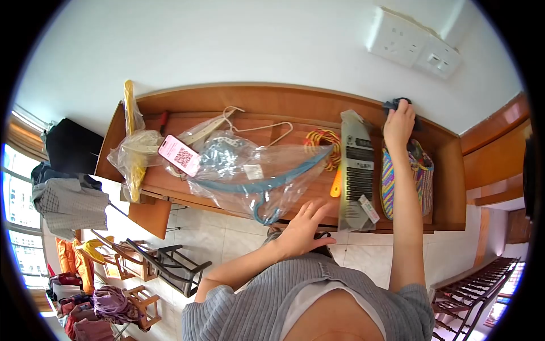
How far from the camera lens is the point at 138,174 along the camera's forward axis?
463 mm

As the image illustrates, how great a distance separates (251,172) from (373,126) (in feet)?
1.243

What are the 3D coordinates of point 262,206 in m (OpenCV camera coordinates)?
(-0.024, 0.072, 0.437)

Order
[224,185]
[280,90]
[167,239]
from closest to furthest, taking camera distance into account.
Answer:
1. [280,90]
2. [224,185]
3. [167,239]

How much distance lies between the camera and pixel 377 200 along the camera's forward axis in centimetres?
42.6

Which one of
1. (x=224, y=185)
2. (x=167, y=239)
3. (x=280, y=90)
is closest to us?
(x=280, y=90)

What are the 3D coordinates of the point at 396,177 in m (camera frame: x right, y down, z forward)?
(0.260, -0.002, 0.296)

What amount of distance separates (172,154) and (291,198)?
36.0 cm

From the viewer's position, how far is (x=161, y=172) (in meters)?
0.488

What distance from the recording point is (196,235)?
4.818 ft

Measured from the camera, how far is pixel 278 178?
0.419m

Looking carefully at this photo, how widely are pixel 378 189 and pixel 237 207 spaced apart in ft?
1.276

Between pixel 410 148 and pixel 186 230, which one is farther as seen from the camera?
pixel 186 230

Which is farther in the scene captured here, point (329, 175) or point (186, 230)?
point (186, 230)

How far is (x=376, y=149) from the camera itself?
452mm

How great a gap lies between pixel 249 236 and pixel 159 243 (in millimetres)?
1021

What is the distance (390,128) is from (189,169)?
521 millimetres

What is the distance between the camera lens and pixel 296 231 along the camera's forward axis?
1.075 feet

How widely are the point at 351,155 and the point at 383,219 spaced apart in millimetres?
207

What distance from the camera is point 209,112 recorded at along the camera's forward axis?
539 mm

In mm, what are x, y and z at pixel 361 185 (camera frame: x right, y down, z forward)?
(225, 17, 398)

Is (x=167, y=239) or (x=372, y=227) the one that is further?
(x=167, y=239)

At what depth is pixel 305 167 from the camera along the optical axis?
395 millimetres
